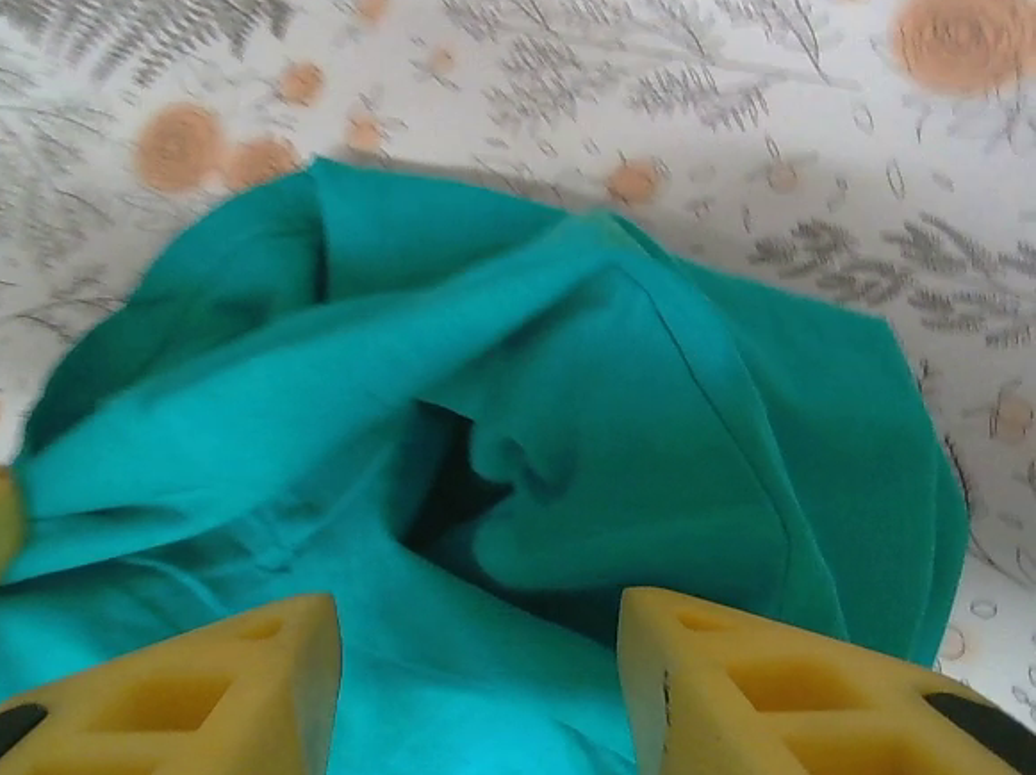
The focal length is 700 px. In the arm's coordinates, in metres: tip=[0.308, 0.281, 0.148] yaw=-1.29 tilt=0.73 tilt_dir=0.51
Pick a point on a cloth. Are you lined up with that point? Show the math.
Cloth: at (361, 383)
Where the gripper would land, going straight down: (523, 600)
Error right in the image ≈ -0.022 m
Error up in the image ≈ 0.036 m
Image right, in the arm's axes = (cos(yaw), sin(yaw)) = (cos(-1.29), sin(-1.29)) = (0.277, -0.961)
Image up, in the arm's axes = (-sin(yaw), cos(yaw)) = (0.961, 0.277)
Move = error right × image right + error up × image up = -0.022 × (0.277, -0.961) + 0.036 × (0.961, 0.277) = (0.029, 0.031) m
New position = tip + move = (0.308, 0.281) + (0.029, 0.031) = (0.337, 0.312) m
Distance to move = √(0.029² + 0.031²) = 0.042 m
Lined up (within 0.02 m)? 0.042 ≥ 0.02, so no
